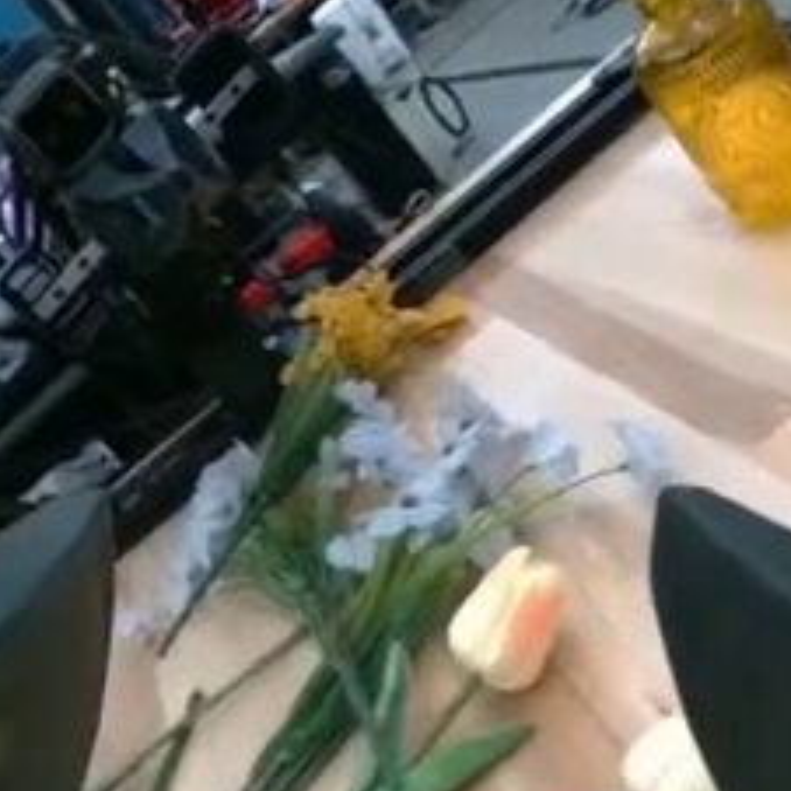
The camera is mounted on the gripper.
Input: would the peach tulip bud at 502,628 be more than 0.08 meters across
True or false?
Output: false
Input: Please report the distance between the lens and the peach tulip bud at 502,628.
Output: about 14.8 inches
